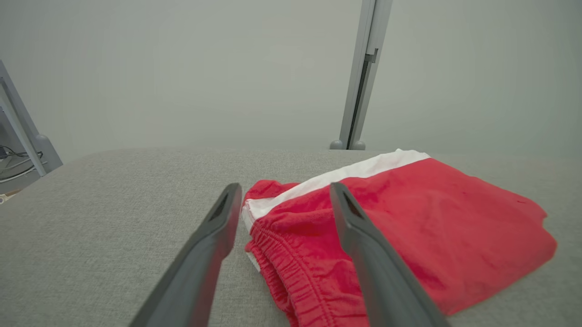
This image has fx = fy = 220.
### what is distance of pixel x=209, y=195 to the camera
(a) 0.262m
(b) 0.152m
(a)

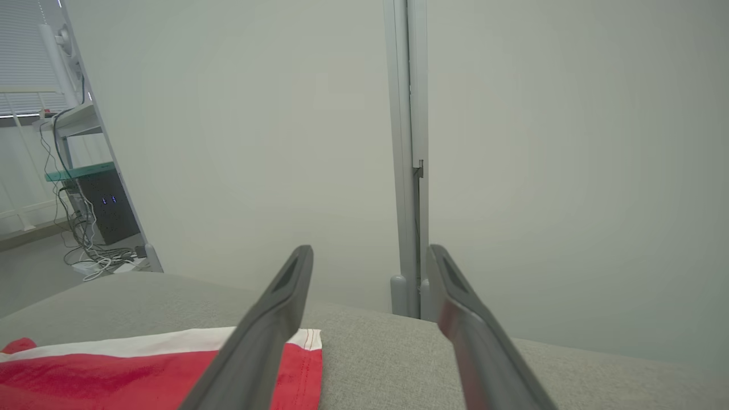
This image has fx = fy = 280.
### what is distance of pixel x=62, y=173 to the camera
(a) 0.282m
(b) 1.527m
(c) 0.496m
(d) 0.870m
(b)

